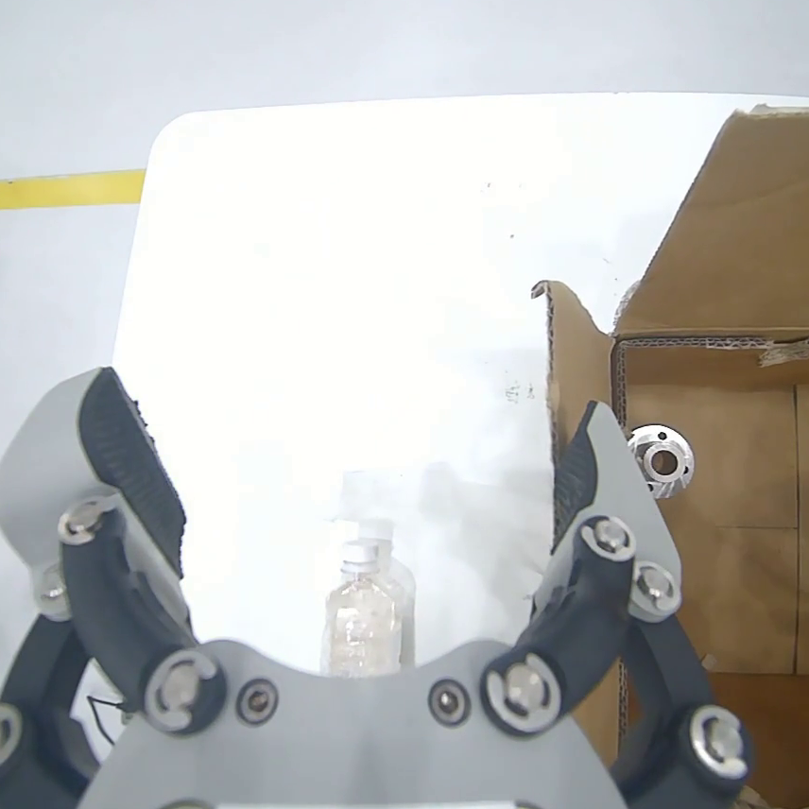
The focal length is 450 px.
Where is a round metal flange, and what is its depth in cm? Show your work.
Position in the image: (662, 453)
Edges: (650, 425), (680, 490)
Size in the image = sqrt((680 - 650)^2 + (490 - 425)^2) = 72 px
Real size ≈ 5.2 cm
Depth = focal length * real size / size in the image = 450 * 5.2 / 72 = 32.5 cm
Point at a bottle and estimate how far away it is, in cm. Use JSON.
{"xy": [360, 609], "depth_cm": 36.2}
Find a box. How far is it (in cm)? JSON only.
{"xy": [801, 325], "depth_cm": 20.6}
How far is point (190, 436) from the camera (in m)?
0.441
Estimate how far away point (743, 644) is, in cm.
32.1
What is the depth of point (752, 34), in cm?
95.8
